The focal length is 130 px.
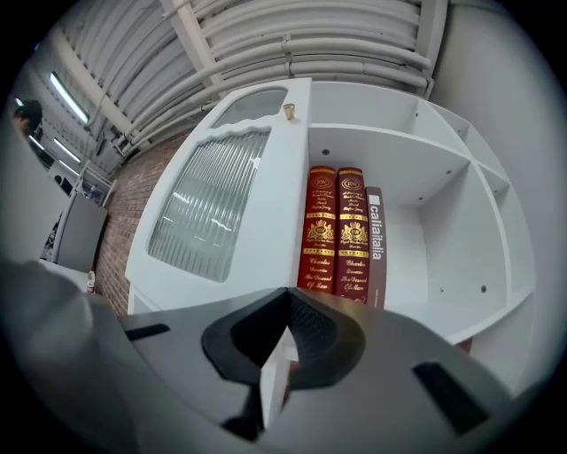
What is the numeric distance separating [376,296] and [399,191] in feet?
0.941

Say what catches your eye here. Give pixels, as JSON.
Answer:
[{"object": "door", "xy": [221, 212]}]

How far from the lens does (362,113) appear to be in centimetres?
36.0

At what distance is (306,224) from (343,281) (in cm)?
10.1

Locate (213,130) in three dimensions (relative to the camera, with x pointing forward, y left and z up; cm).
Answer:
(23.7, 16.0, 20.1)

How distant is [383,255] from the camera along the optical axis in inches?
7.13

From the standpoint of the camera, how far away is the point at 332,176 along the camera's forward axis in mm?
238

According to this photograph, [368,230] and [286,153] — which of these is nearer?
[286,153]

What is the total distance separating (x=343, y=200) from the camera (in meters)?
0.216

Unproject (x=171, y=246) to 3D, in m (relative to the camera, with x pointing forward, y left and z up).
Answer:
(0.155, 0.166, -0.033)

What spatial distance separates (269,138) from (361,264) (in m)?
0.235

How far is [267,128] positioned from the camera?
0.687ft

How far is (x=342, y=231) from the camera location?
0.198 metres

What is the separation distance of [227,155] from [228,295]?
21.9 centimetres

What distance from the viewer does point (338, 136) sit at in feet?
0.683

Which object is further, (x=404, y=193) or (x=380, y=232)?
(x=404, y=193)

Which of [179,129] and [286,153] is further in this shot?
[179,129]

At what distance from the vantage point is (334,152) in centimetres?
23.9
